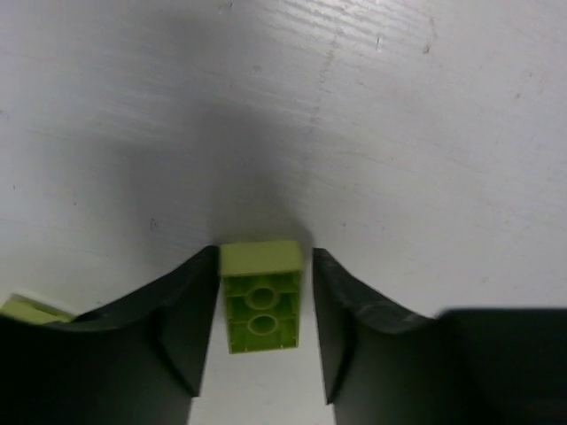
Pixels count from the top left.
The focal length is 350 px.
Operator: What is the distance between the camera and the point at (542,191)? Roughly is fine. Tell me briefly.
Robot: 154 millimeters from the camera.
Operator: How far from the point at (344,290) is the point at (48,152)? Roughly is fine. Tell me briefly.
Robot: 110 millimeters
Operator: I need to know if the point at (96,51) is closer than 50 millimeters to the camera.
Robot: No.
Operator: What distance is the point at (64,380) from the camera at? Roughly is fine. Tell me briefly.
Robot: Roughly 50 millimeters.
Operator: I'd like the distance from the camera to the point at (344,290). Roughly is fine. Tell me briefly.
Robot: Close to 94 millimeters.
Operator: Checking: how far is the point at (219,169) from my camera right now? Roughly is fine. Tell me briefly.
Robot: Roughly 131 millimeters from the viewpoint.
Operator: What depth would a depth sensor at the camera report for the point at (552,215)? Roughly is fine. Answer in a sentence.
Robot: I'd say 163 millimeters.
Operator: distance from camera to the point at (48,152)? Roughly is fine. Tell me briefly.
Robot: Estimated at 121 millimeters.
